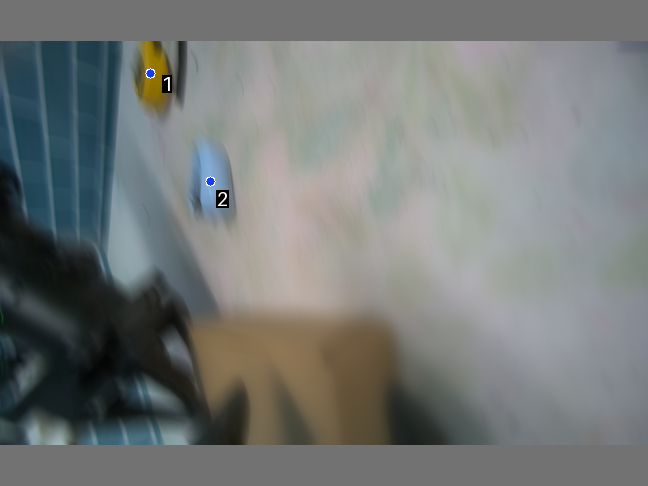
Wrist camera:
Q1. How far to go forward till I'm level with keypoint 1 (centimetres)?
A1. Around 26.0 cm forward.

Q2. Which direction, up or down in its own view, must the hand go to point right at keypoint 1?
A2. Move up in the image.

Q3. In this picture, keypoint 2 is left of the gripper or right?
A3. Left for keypoint 2.

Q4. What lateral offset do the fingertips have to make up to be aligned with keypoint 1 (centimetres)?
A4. Roughly 18.2 cm to the left for keypoint 1.

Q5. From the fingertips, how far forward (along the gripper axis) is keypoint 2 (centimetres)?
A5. About 14.7 cm.

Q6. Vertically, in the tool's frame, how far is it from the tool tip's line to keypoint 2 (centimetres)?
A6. 5.7 cm up in the wrist view.

